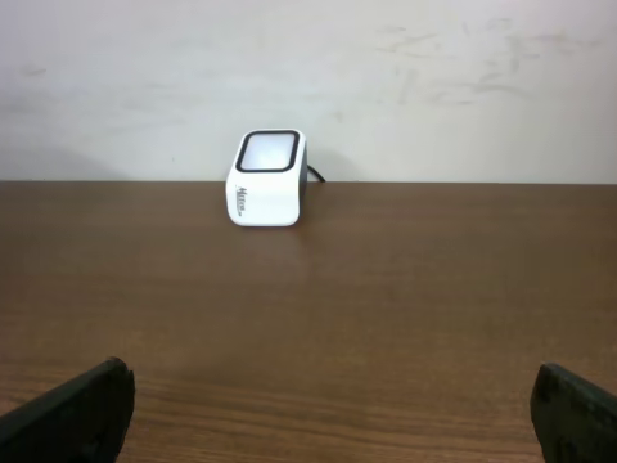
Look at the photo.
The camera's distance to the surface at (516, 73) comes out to 52cm.
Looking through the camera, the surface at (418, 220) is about 52cm away.
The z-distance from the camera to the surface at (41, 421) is 7cm.
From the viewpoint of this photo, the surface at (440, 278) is 41cm away.
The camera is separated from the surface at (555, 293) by 37cm.
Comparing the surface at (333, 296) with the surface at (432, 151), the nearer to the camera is the surface at (333, 296).
